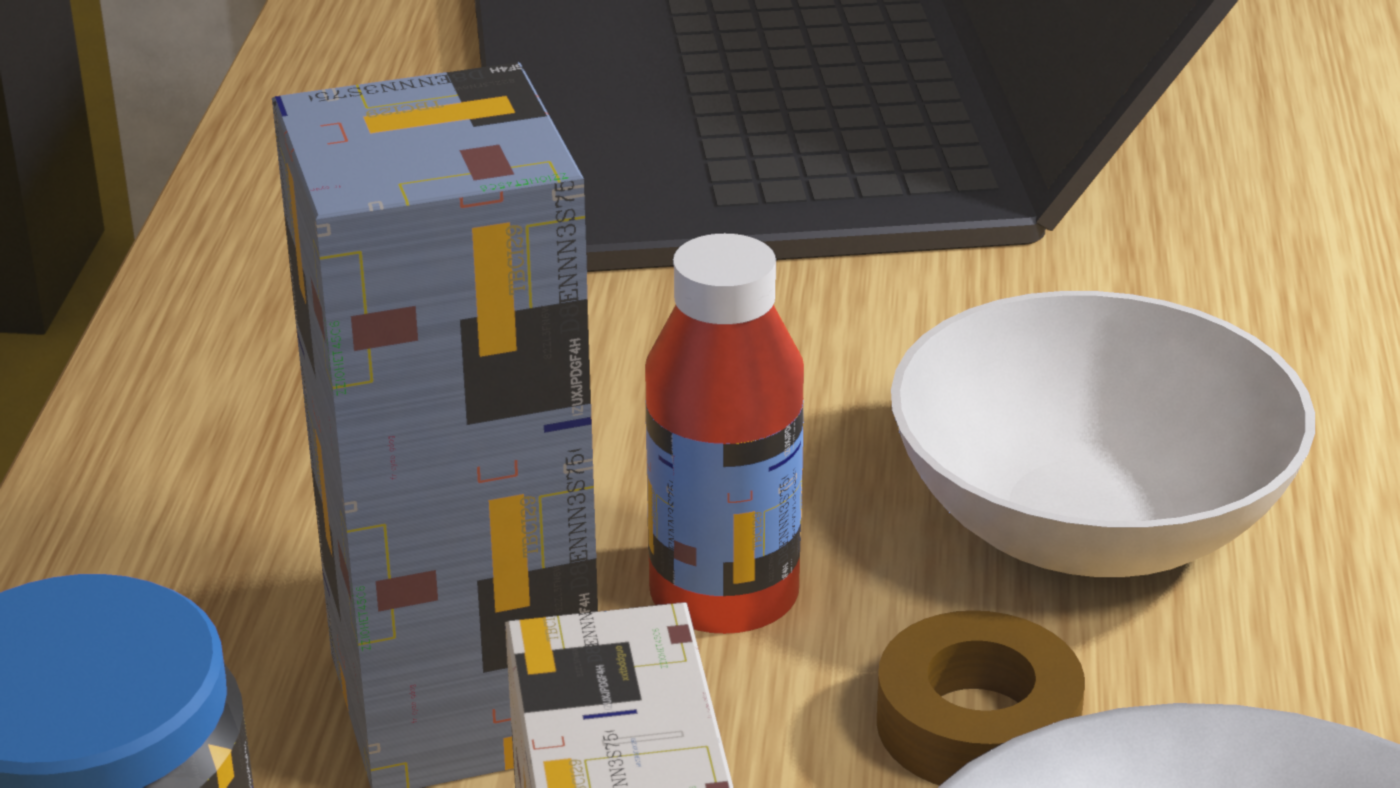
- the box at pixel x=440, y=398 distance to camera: 691 millimetres.
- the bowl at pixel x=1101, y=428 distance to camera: 899 millimetres.
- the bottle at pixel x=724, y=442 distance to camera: 780 millimetres.
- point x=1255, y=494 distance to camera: 802 millimetres.
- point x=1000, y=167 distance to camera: 1044 millimetres.
